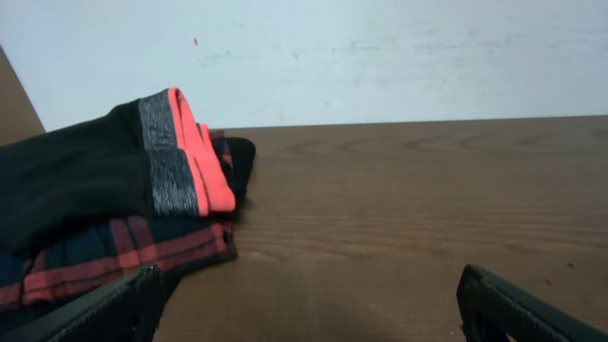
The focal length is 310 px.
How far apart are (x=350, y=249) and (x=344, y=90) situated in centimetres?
35.1

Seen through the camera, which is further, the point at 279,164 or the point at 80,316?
the point at 279,164

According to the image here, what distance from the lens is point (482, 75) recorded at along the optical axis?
56.9 cm

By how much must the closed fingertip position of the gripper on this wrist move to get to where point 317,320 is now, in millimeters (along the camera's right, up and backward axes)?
(10, -94, -166)

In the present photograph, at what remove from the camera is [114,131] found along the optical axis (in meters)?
0.344

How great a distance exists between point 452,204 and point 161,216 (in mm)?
332

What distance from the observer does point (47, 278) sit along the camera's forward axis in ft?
0.761

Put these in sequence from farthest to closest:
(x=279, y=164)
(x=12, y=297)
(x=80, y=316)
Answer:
(x=279, y=164)
(x=12, y=297)
(x=80, y=316)

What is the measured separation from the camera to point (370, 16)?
52.0 centimetres

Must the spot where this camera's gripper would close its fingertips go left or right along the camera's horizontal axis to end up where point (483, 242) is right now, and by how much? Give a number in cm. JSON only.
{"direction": "right", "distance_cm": 19.0}

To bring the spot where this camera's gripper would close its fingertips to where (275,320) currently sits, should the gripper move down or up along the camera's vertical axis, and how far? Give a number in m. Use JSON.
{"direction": "down", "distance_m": 0.094}

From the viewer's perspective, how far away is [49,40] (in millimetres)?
548

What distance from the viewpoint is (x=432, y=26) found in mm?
527

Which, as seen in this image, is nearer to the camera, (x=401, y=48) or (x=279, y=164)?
(x=279, y=164)

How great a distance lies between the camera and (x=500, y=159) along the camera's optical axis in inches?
18.73

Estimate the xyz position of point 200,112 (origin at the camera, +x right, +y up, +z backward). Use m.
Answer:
(-0.211, 0.117, -0.614)

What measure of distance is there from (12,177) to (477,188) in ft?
1.646

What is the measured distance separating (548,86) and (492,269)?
47.0cm

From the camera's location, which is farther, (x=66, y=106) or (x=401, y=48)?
(x=66, y=106)

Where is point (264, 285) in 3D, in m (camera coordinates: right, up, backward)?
(-0.040, -0.109, -0.294)

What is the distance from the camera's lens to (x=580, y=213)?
363 millimetres

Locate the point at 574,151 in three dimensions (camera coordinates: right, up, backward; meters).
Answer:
(0.426, 0.031, -0.486)

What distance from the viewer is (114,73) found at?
1.889ft

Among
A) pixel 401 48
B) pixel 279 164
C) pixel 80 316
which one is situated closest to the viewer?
pixel 80 316

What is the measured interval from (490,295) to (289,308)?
22.4 centimetres

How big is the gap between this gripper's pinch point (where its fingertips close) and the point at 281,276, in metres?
0.220

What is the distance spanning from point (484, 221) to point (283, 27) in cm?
43.2
